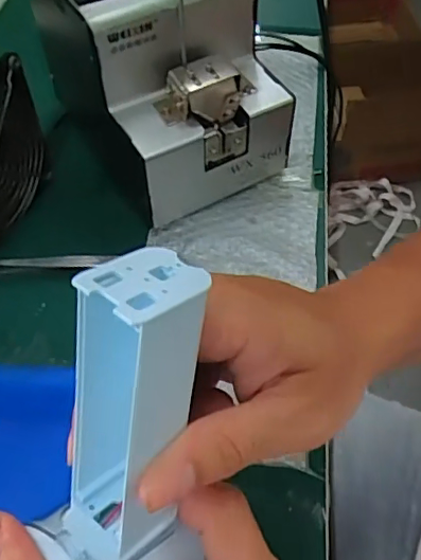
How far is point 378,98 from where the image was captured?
1.305 meters

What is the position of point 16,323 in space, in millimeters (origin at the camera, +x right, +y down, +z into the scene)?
(-131, 29, 412)

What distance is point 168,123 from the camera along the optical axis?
404mm

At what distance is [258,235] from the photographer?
44.1 cm

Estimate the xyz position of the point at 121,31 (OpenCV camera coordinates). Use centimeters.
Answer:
(-5.7, -16.0, 37.4)

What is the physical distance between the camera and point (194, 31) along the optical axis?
1.303 ft

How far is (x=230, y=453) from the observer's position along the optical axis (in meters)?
0.191

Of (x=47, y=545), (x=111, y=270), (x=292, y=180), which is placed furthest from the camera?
(x=292, y=180)

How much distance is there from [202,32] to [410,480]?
0.381 m

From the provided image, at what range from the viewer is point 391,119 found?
134.8cm

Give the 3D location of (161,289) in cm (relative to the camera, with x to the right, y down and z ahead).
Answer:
(-1.3, 0.2, 15.9)

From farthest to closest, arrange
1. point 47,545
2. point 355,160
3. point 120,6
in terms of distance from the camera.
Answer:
point 355,160
point 120,6
point 47,545

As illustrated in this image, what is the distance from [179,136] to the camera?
0.398 metres

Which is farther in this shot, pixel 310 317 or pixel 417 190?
pixel 417 190

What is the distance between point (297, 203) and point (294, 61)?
181 mm

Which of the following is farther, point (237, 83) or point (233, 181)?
point (233, 181)

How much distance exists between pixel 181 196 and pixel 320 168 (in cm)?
12.8

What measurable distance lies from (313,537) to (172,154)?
0.248 m

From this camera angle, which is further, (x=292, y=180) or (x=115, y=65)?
(x=292, y=180)

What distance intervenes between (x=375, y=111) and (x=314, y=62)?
82.5 cm

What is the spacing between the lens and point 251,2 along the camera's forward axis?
16.19 inches

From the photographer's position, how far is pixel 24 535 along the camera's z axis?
19.7cm

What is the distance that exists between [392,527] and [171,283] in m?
0.393
